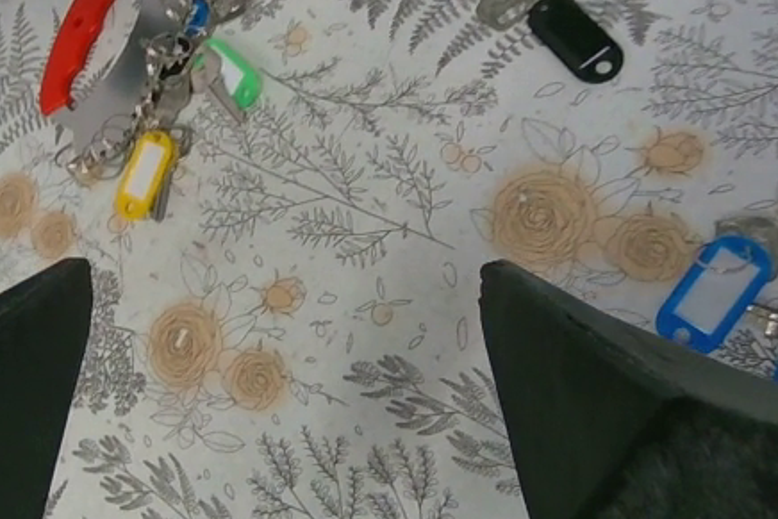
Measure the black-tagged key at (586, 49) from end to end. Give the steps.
Actual size ≈ 4.7 cm
Edge pixels: (539, 2), (613, 76)
Apparent size = √((613 − 539)² + (76 − 2)²) = 105 px
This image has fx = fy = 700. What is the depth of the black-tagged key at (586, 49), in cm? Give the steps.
Distance from the camera = focal length × actual size ÷ apparent size = 700 × 4.7 ÷ 105 = 31.3 cm
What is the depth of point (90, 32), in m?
0.41
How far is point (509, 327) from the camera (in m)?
0.13
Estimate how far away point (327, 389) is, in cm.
29.7
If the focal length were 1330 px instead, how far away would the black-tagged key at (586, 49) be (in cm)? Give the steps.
Distance from the camera = focal length × actual size ÷ apparent size = 1330 × 4.7 ÷ 105 = 59.5 cm
